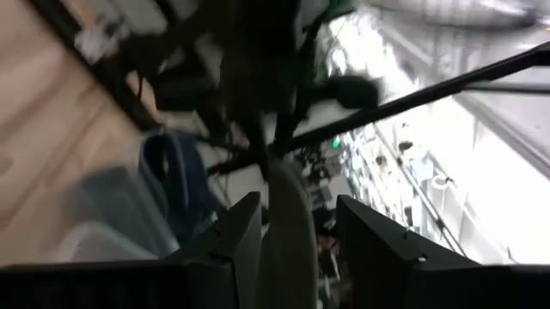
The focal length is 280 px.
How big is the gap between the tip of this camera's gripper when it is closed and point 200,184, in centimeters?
46.0

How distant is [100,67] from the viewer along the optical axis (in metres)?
0.590

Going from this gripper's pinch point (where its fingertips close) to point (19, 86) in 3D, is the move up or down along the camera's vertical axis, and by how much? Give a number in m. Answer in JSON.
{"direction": "up", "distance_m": 0.127}

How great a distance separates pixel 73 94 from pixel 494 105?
324.7cm

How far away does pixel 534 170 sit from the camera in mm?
2294

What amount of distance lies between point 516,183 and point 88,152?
3.207 metres

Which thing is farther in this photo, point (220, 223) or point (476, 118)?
point (476, 118)

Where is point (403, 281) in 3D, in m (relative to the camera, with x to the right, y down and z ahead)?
(0.028, 0.027, 0.061)

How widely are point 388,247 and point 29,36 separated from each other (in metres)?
0.641

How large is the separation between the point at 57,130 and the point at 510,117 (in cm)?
317.2

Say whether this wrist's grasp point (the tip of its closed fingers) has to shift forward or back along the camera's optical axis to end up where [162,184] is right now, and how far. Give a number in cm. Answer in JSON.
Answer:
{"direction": "forward", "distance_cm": 36.1}

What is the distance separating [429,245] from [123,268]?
0.211 ft

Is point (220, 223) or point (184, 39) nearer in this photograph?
point (220, 223)

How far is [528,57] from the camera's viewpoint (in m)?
0.690

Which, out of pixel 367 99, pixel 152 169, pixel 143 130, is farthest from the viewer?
pixel 143 130

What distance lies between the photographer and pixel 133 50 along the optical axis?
0.566m

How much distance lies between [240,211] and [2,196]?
428 mm

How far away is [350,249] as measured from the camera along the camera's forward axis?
0.302 ft

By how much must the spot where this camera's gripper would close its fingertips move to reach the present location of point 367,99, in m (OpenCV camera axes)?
(0.059, -0.064, 0.104)

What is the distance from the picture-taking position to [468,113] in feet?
9.735

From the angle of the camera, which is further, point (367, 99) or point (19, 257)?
point (19, 257)

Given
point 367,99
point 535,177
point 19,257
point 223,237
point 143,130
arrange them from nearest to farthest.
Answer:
point 223,237
point 367,99
point 19,257
point 143,130
point 535,177

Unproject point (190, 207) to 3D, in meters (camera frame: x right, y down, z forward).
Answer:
(-0.154, 0.089, 0.490)

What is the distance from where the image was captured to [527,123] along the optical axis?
2313 mm

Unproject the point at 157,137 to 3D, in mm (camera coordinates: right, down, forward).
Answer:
(-202, -33, 469)

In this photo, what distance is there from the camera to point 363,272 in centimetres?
8.1

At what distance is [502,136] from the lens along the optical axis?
8.222 ft
